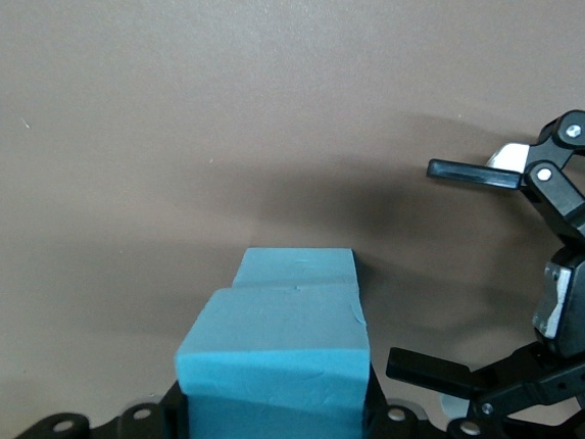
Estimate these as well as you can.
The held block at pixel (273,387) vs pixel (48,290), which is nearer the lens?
held block at pixel (273,387)
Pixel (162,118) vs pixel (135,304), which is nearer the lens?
pixel (162,118)
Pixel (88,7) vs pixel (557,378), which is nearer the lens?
pixel (557,378)
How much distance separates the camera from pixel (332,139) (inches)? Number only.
8.6
